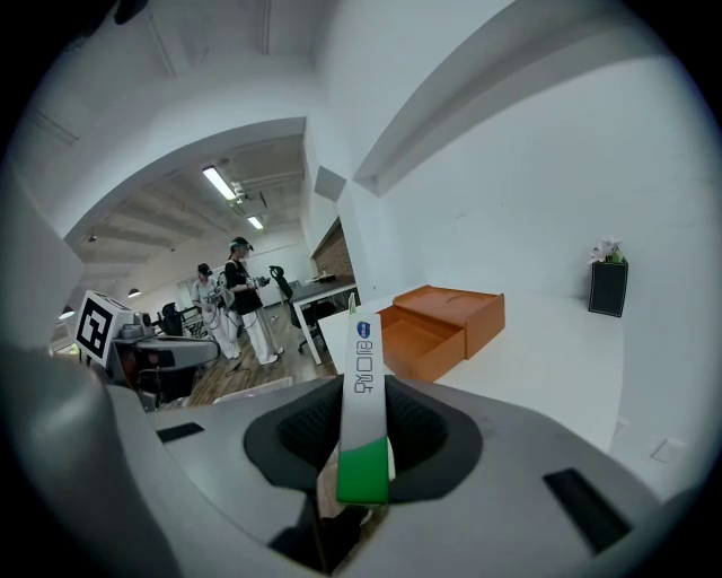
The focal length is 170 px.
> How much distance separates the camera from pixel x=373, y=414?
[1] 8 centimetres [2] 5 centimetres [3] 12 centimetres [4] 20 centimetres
1
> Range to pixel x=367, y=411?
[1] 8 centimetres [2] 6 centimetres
1
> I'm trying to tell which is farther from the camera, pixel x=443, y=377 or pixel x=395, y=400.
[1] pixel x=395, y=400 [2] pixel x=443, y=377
2
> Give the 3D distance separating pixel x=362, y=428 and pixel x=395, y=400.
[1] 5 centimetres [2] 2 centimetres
2
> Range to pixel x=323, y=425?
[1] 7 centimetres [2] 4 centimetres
1
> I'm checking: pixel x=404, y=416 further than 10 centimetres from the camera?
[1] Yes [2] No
2
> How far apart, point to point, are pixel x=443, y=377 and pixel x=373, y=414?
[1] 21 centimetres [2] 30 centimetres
2
